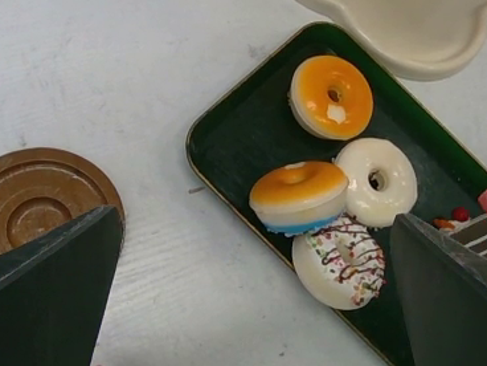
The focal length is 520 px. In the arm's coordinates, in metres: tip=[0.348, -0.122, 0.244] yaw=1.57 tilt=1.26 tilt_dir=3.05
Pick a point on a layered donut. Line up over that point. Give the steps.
Layered donut: at (298, 196)
Where the gripper would land: (170, 299)
Gap right in the picture ≈ 0.071 m
Gap up in the picture ≈ 0.063 m
Picture right, in the arm's axes = (cos(yaw), sin(yaw)) = (cos(1.57), sin(1.57)) = (0.001, 1.000)
Picture up, in the arm's axes = (-sin(yaw), cos(yaw)) = (-1.000, 0.001)
Move = gap right × picture right + gap up × picture up = 0.071 × (0.001, 1.000) + 0.063 × (-1.000, 0.001) = (-0.063, 0.071) m
Goal = tip + move = (0.348, -0.122) + (-0.063, 0.071) = (0.285, -0.051) m
Distance to move = √((-0.063)² + 0.071²) = 0.095 m
Lined up before moving (within 0.02 m)? 0.095 ≥ 0.02, so no
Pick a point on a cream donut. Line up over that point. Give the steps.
Cream donut: at (340, 263)
Where the gripper would land: (170, 299)
Gap right in the picture ≈ 0.104 m
Gap up in the picture ≈ 0.023 m
Picture right, in the arm's axes = (cos(yaw), sin(yaw)) = (cos(1.57), sin(1.57)) = (0.001, 1.000)
Picture up, in the arm's axes = (-sin(yaw), cos(yaw)) = (-1.000, 0.001)
Move = gap right × picture right + gap up × picture up = 0.104 × (0.001, 1.000) + 0.023 × (-1.000, 0.001) = (-0.023, 0.104) m
Goal = tip + move = (0.348, -0.122) + (-0.023, 0.104) = (0.325, -0.018) m
Distance to move = √((-0.023)² + 0.104²) = 0.107 m
Lined up before moving (within 0.02 m)? 0.107 ≥ 0.02, so no
